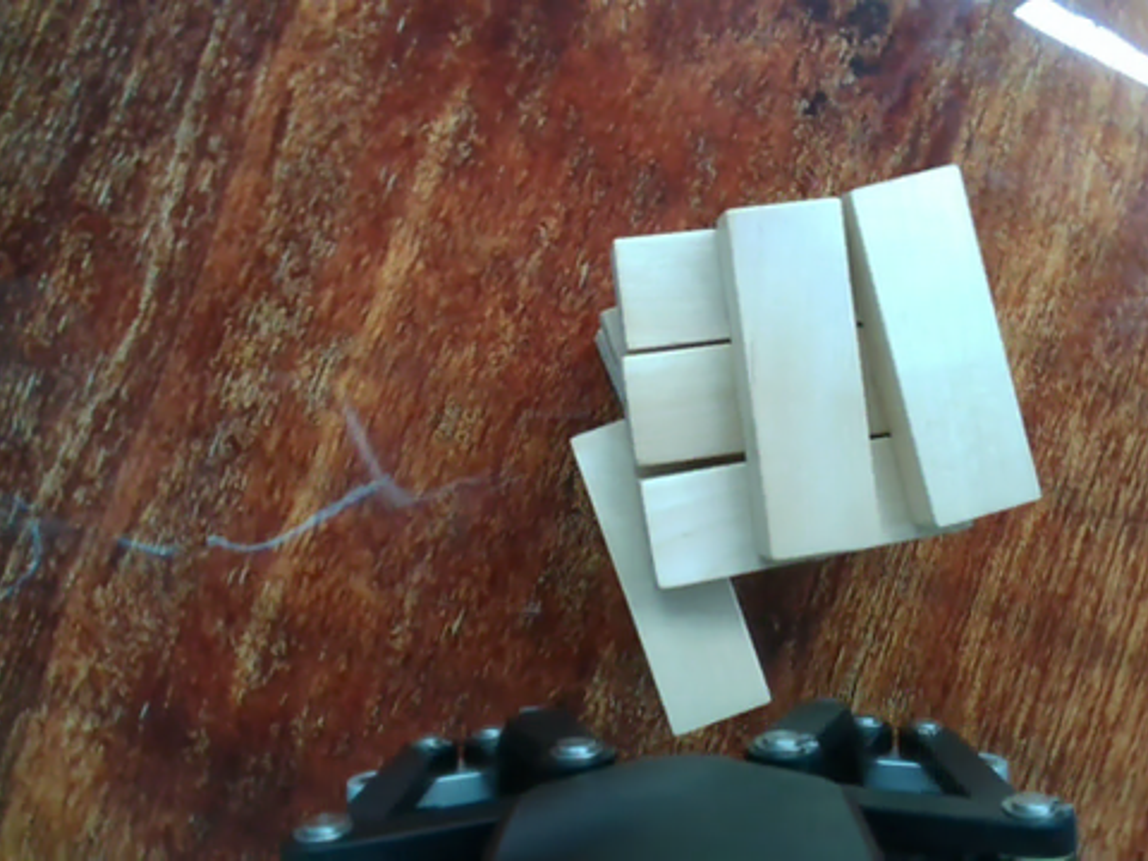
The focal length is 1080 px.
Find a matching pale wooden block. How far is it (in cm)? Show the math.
Position in the image: (917, 261)
Endpoints: (893, 179), (978, 516)
Span in the image = √((978 − 893)² + (516 − 179)²) = 348 px
Actual span ≈ 7.5 cm
Distance from the camera = focal length × actual span / span in the image = 1080 × 7.5 / 348 = 23.3 cm
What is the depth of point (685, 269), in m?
0.24
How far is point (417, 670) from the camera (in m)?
0.32
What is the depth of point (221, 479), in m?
0.31
